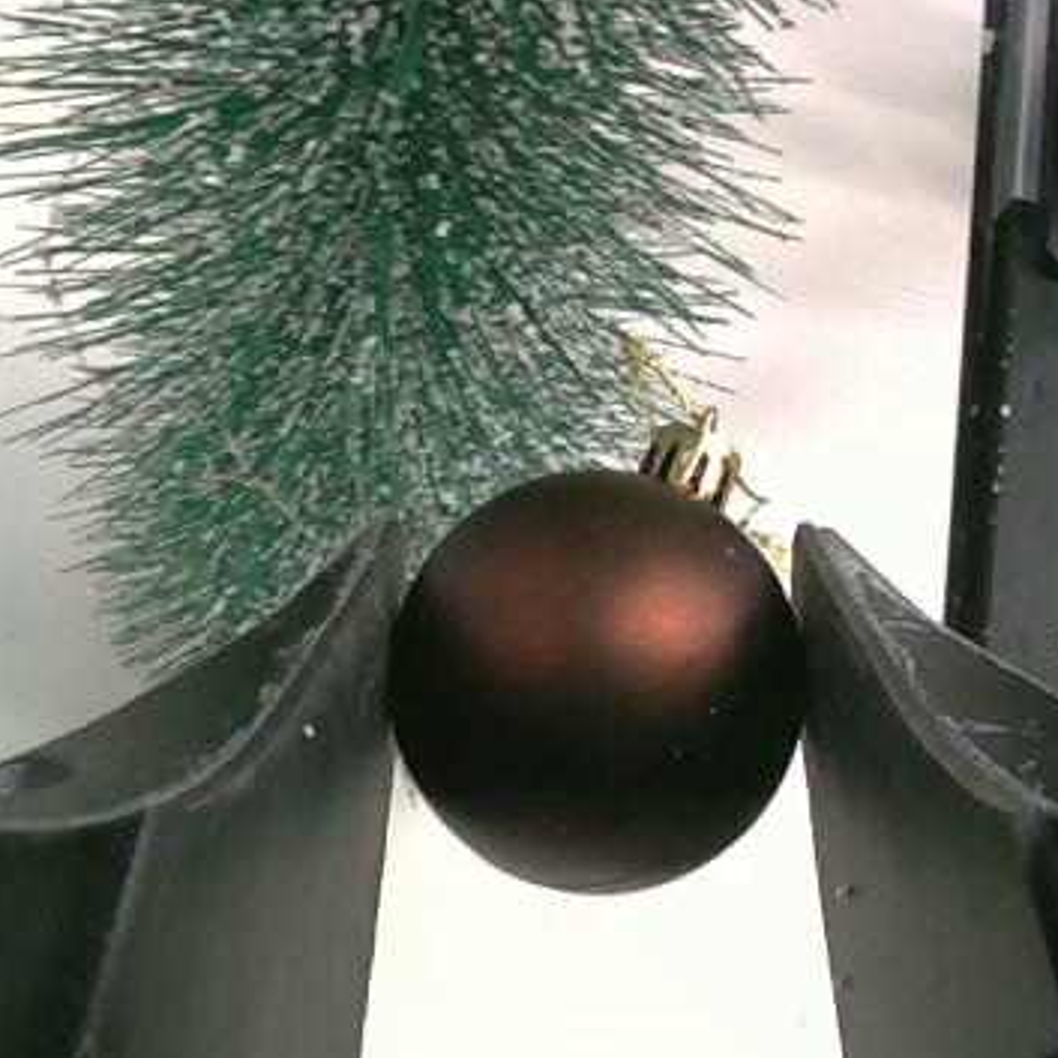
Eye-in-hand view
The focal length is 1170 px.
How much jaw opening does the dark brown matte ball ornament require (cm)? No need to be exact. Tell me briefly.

About 5 cm.

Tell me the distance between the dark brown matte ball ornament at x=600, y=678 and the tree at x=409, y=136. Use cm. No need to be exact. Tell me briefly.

Straight line: 7 cm.

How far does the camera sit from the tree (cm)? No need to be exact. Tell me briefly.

Estimated at 15 cm.

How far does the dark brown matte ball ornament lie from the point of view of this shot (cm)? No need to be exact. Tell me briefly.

12 cm.

